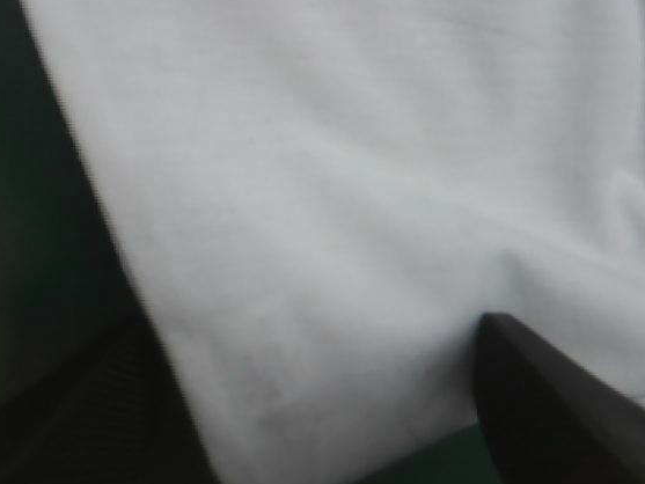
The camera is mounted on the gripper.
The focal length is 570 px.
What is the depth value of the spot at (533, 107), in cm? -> 12.3 centimetres
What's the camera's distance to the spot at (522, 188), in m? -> 0.127 metres
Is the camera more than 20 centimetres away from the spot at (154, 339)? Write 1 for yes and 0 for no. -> 0
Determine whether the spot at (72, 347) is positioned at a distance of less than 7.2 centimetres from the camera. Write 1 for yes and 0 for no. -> 0
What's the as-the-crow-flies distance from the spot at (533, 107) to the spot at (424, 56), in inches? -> 1.1 inches
